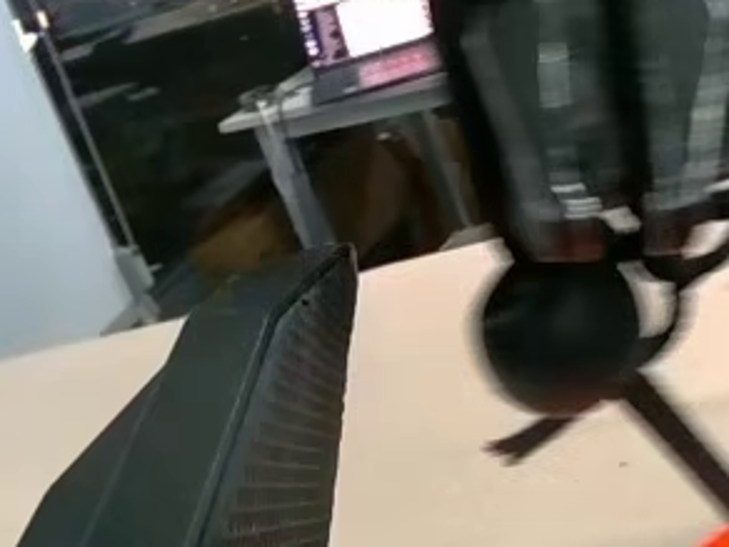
[request] So how far away from us is the spot at (258, 403) in this picture?
(A) 16.3 cm
(B) 7.5 cm
(C) 1.6 cm
(D) 3.4 cm
[reply] (B) 7.5 cm
[request] What distance is the spot at (493, 8) from the camera at?
(A) 2.3 cm
(B) 19.0 cm
(C) 9.4 cm
(D) 4.7 cm
[reply] (C) 9.4 cm
[request] How far is the spot at (552, 383) from me, looking through this camera?
(A) 9.2 cm
(B) 18.7 cm
[reply] (A) 9.2 cm
[request] Tell me how far into the scene the spot at (315, 358) sits, measured from the camera.
(A) 9.4 cm
(B) 6.7 cm
(C) 18.9 cm
(D) 13.4 cm
[reply] (A) 9.4 cm
[request] Would you say the spot at (240, 340) lies more than 6 cm from where the camera is?
(A) No
(B) Yes
[reply] (B) Yes
[request] What's the distance from my viewpoint to the spot at (215, 303)?
(A) 9.0 cm
(B) 88.8 cm
(C) 41.5 cm
(D) 19.4 cm
[reply] (A) 9.0 cm
[request] i need the depth for the spot at (597, 211)
(A) 3.7 cm
(B) 8.7 cm
(C) 5.7 cm
[reply] (B) 8.7 cm
